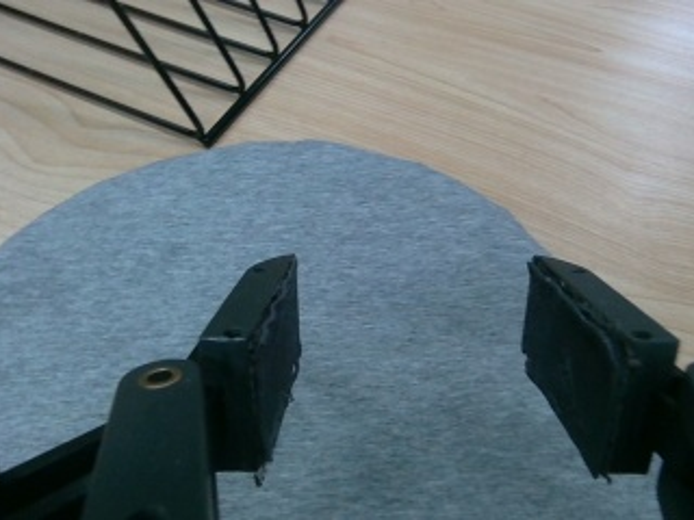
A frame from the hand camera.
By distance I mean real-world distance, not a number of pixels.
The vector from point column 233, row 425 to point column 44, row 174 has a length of 7 in.
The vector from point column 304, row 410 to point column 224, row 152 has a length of 4 in.
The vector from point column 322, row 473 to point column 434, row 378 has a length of 2 in.
